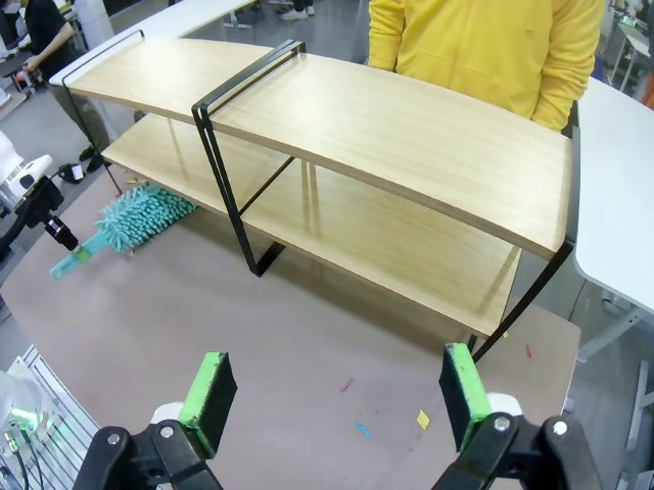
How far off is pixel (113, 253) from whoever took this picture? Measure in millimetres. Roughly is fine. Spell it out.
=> Seven hundred nineteen millimetres.
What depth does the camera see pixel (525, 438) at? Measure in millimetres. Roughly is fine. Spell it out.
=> Eighty-one millimetres.
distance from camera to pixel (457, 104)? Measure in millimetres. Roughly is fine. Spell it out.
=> Three hundred ninety-eight millimetres.
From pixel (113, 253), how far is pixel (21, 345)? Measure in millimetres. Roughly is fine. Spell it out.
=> One thousand two hundred thirty-nine millimetres.
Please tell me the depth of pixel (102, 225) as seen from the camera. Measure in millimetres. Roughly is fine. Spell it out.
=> Six hundred fifty-six millimetres.
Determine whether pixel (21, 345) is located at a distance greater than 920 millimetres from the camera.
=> Yes.
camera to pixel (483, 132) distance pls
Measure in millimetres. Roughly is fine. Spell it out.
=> Three hundred sixty-six millimetres.
